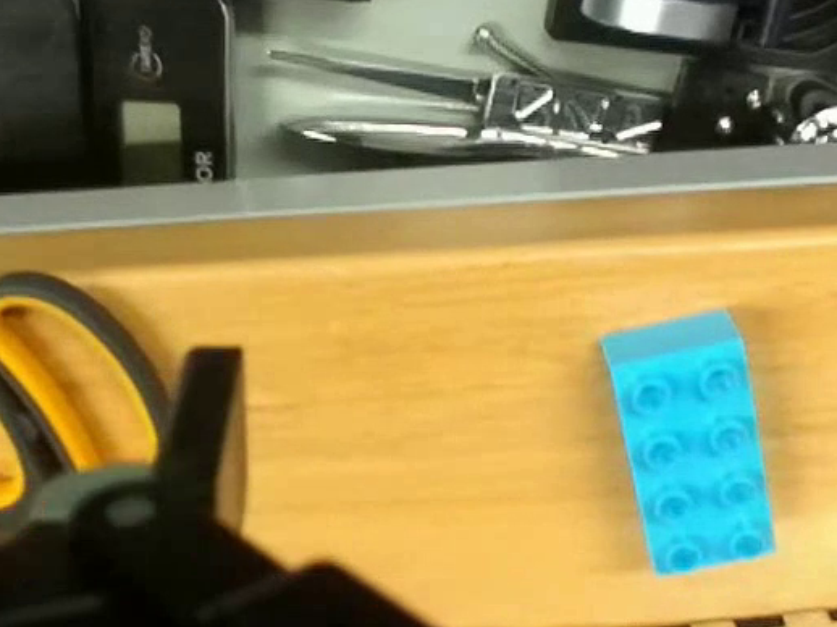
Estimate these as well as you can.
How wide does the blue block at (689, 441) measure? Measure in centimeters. Around 3.5 centimeters, I'd say.
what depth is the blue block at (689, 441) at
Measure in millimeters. Roughly 312 millimeters from the viewpoint.
